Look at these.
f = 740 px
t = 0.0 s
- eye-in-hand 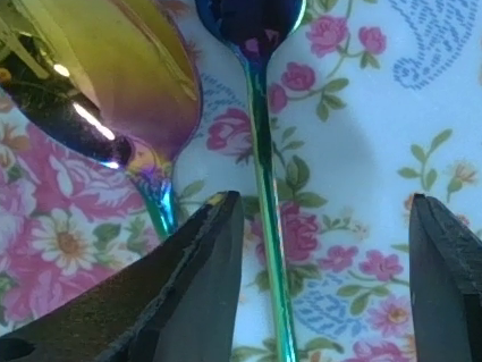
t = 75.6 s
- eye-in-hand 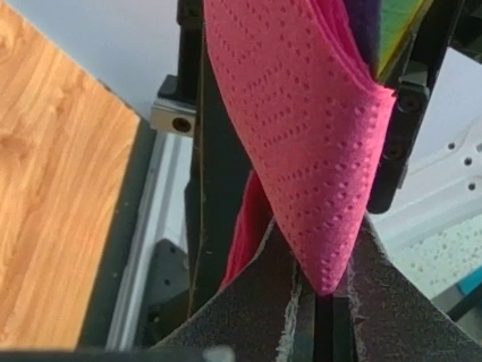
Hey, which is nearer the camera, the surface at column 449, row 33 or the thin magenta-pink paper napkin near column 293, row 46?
The thin magenta-pink paper napkin near column 293, row 46.
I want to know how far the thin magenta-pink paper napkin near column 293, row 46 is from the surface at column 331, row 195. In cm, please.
~2.0 cm.
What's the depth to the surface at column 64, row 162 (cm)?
~67.3 cm.
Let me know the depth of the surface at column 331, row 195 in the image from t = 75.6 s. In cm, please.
~9.7 cm.
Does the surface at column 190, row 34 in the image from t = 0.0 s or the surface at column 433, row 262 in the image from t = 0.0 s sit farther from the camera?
The surface at column 190, row 34 in the image from t = 0.0 s.
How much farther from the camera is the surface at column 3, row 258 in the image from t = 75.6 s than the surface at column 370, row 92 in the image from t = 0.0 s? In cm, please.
40.5 cm.
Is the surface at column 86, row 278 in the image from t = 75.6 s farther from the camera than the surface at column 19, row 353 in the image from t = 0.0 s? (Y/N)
Y.
